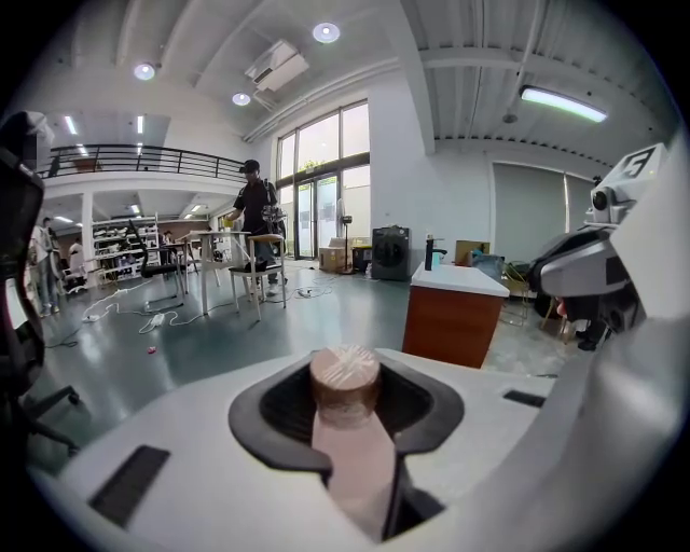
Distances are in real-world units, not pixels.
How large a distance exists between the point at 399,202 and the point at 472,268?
2573 mm

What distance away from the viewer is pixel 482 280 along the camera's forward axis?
0.635 metres

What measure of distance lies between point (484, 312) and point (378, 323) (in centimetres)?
78.5

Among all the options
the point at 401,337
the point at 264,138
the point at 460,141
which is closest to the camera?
the point at 401,337

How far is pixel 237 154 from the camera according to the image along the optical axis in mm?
4627

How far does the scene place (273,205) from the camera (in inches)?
67.49

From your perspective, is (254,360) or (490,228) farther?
(490,228)

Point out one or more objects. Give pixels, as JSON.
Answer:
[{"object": "bottle", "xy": [350, 432]}]

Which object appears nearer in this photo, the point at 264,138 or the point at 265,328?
the point at 265,328

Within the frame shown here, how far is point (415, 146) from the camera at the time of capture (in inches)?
104.05

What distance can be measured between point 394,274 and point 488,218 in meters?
2.102

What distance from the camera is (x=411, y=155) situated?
274.1 cm

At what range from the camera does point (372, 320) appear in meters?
1.271

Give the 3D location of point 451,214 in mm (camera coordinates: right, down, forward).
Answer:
(2031, -1111, 2642)

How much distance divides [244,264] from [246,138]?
6.565 m

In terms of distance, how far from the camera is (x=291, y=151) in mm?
4682

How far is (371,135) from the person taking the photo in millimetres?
3016

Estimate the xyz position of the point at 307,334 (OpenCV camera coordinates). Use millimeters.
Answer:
(-242, 423, 1056)
